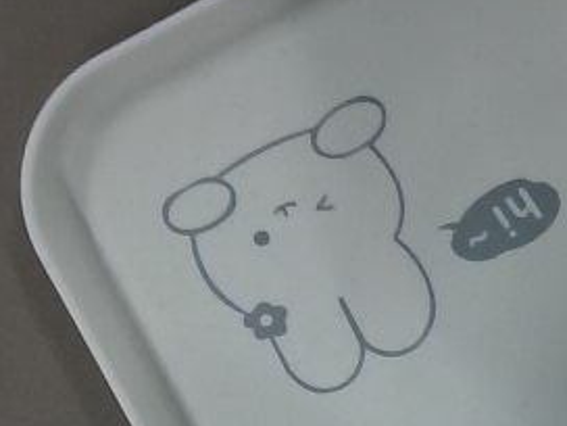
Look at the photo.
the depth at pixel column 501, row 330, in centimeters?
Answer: 24.4 cm
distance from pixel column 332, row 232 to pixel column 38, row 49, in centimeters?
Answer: 8.5 cm
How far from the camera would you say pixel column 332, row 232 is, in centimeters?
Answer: 24.1 cm
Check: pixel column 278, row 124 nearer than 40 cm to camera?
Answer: Yes
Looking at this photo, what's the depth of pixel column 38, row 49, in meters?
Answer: 0.240 m
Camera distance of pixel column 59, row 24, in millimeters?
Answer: 240 mm
